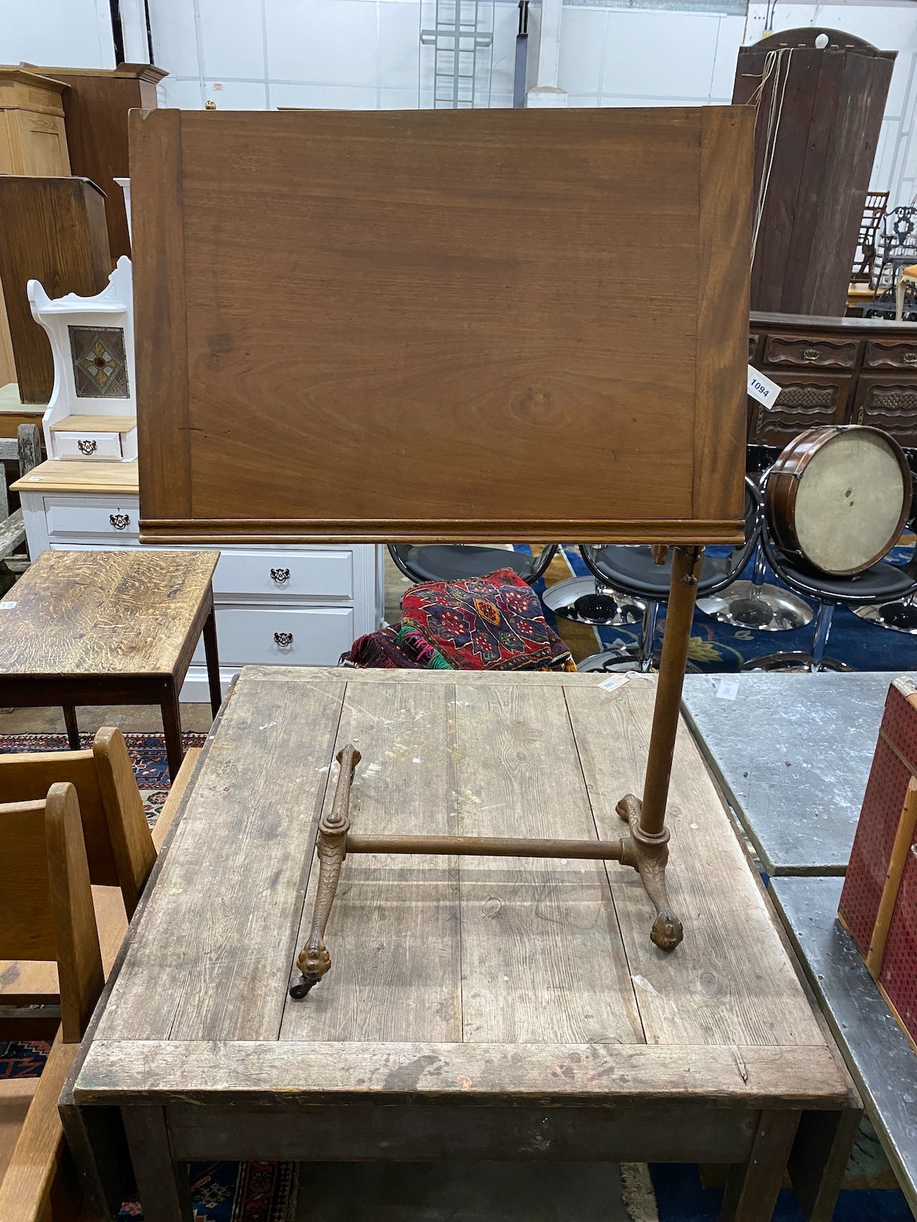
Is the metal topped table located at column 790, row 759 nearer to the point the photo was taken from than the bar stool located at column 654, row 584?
Yep.
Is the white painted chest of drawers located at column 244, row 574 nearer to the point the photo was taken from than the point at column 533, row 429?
Nope.
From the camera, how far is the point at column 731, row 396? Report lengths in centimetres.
Roughly 129.7 centimetres.
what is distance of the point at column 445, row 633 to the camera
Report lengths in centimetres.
Roughly 254.7 centimetres.
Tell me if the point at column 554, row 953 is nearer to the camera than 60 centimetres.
Nope.
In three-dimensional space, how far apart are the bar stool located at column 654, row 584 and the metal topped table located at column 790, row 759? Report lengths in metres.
Roughly 1.003 metres.
